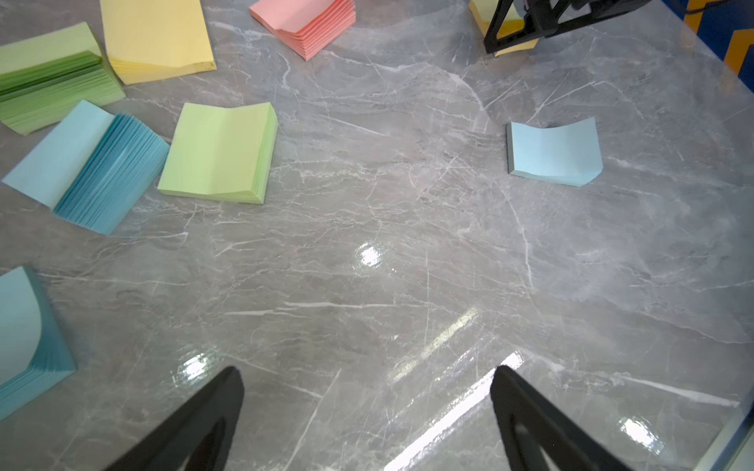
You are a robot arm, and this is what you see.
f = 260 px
### If this image were projected onto a see-through screen, is the blue page at column 553, row 154 on the left or right for viewers on the projector's side?
right

### Which edge of the image, left or right, is the thin pink paper page at column 286, row 15 closer to than the gripper is?
left

### Which direction, right or left as seen in the image, should the blue page at column 553, row 154 be nudged to get it farther from the thin pink paper page at column 286, row 15?
right

